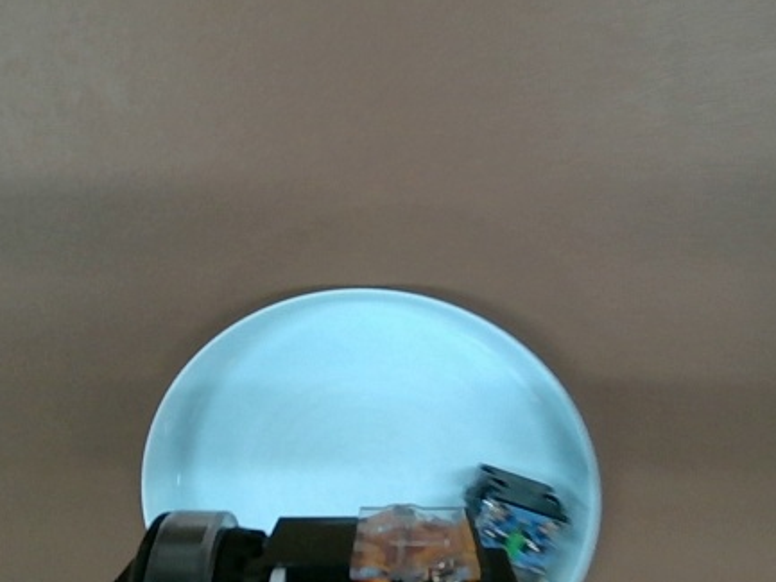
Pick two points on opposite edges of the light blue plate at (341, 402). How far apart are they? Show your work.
Actual span ≈ 16.9 cm
Edges: (175, 381), (599, 486)
Apparent span = √((599 − 175)² + (486 − 381)²) = 437 px
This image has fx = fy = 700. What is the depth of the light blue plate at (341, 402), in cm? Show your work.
Depth = focal length × actual span ÷ apparent span = 700 × 16.9 ÷ 437 = 27.1 cm
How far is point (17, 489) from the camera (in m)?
0.307
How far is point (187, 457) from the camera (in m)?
0.289
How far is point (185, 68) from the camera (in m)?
0.258
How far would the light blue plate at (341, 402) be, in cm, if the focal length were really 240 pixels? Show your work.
Depth = focal length × actual span ÷ apparent span = 240 × 16.9 ÷ 437 = 9.3 cm
